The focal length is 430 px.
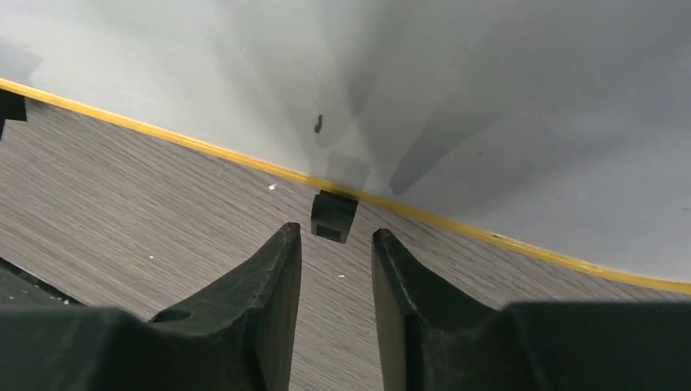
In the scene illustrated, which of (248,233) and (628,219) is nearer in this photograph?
(628,219)

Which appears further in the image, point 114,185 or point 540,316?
point 114,185

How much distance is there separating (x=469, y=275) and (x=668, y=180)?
2.99 inches

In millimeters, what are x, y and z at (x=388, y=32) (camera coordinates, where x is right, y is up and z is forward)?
(14, 51, 135)

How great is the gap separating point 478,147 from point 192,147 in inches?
4.31

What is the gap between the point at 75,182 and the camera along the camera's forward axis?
0.639 ft

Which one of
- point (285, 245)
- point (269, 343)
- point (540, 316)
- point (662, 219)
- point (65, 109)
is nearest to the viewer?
point (540, 316)

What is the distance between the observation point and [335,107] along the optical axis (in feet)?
0.490

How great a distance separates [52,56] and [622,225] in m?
0.214

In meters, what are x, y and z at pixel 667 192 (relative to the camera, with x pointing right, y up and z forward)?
(0.108, 0.001, 0.143)

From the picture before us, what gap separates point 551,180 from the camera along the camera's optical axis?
0.148 metres

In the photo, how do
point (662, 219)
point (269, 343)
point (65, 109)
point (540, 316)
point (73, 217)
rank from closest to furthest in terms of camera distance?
point (540, 316) → point (269, 343) → point (662, 219) → point (65, 109) → point (73, 217)

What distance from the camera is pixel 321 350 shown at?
21.3cm

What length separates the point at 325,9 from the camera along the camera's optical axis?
134mm

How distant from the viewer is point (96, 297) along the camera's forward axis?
0.751ft

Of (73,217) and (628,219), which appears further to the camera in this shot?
(73,217)

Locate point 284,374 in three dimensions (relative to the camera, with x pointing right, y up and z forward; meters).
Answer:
(-0.015, -0.045, 0.110)

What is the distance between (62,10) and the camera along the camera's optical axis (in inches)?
5.76

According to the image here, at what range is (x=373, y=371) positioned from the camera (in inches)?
8.38

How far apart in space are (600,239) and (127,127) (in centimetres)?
18.7

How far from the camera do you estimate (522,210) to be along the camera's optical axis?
0.507 feet

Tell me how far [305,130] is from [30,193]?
146 millimetres

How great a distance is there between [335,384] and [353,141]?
13.5 centimetres
